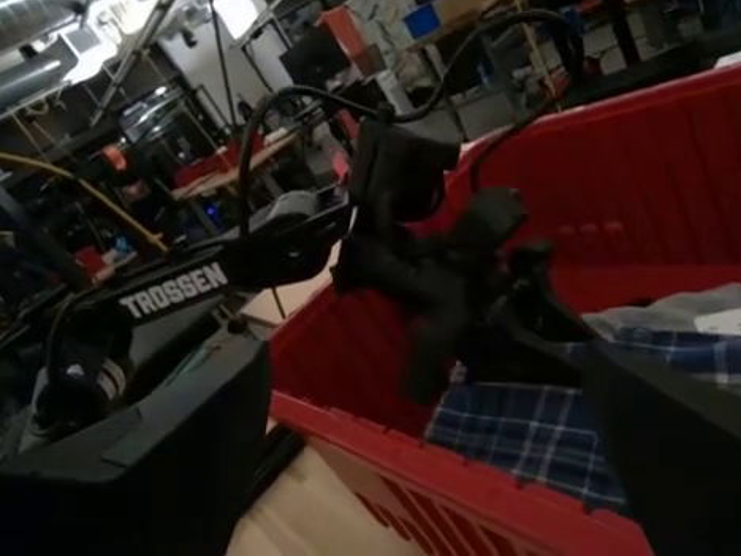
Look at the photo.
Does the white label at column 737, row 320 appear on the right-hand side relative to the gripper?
yes
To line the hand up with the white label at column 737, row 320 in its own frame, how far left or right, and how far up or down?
9.5 inches right / 4.1 inches down
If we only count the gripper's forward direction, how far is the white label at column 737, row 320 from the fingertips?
approximately 9.4 inches
